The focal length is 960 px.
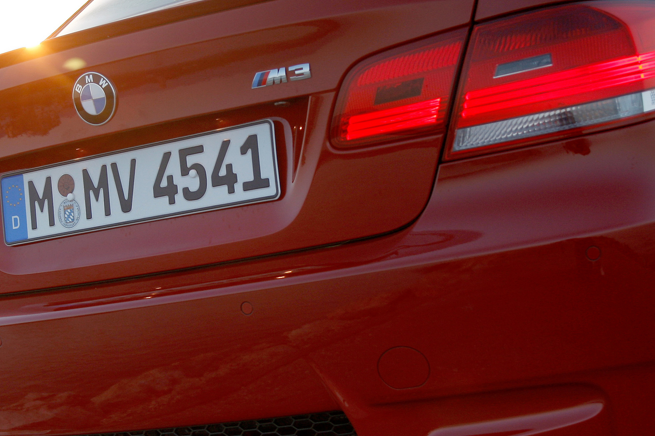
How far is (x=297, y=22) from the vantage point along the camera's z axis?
1451mm

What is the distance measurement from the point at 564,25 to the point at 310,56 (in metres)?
0.37

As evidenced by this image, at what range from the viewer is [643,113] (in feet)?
4.42

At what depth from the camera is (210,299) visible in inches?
57.8

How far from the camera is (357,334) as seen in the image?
55.6 inches

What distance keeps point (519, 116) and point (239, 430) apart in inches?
26.4

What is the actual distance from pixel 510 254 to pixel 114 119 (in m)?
0.67

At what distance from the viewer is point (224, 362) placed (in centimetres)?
148

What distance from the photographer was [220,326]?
57.9 inches

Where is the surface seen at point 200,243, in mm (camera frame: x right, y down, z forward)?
(-202, 41, 1505)

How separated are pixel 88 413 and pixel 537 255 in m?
0.78

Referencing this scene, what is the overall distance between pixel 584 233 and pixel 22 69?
961 mm

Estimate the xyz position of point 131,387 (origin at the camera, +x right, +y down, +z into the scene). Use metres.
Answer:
(-0.32, 0.28, 1.54)

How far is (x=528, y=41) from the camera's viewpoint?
139 cm

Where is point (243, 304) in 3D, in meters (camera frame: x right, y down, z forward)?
(-0.13, 0.13, 1.45)

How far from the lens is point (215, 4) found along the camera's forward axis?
1.51 m

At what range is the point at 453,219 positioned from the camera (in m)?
1.39

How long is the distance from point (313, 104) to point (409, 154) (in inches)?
6.4
